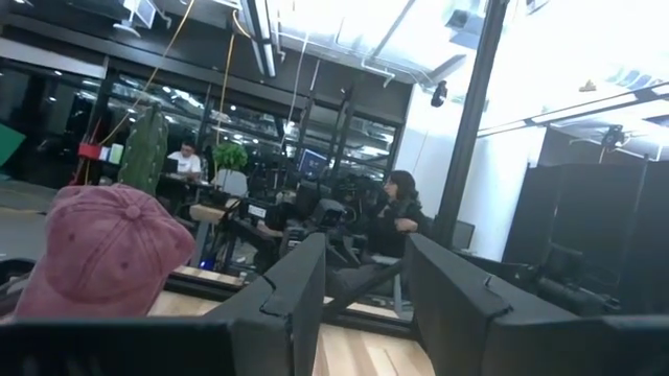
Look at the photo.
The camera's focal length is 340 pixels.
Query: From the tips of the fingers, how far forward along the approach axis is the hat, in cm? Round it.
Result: 27 centimetres.
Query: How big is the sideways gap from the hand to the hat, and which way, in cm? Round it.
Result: Left: 28 centimetres.
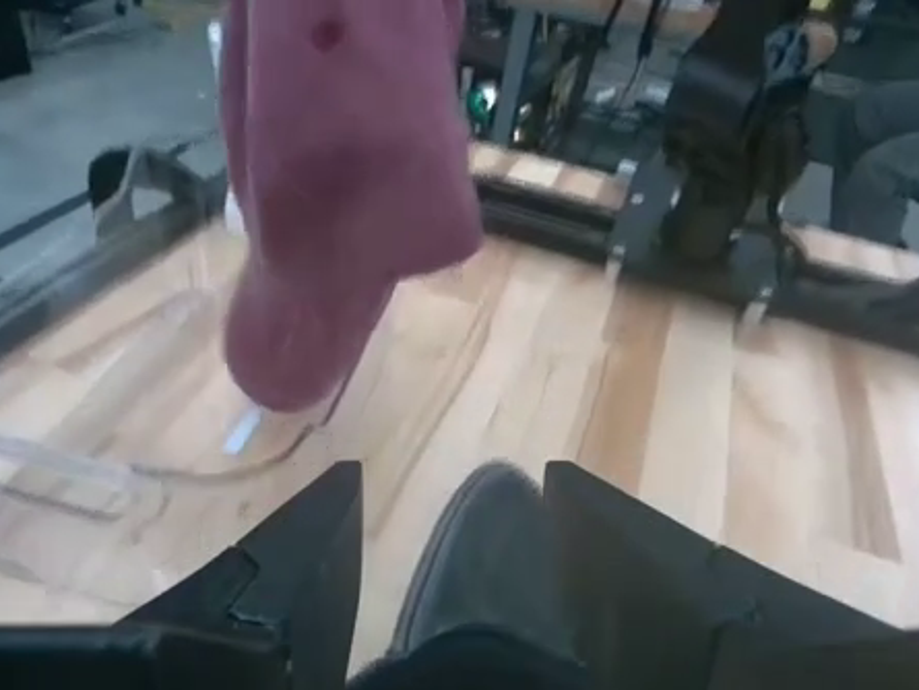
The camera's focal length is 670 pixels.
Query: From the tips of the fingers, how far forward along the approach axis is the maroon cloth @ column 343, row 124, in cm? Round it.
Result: 11 centimetres.
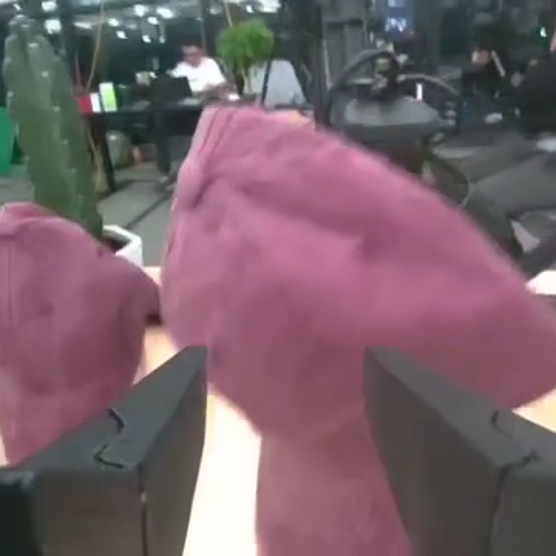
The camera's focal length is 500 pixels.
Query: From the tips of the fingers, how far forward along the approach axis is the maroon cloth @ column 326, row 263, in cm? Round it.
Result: 6 centimetres.
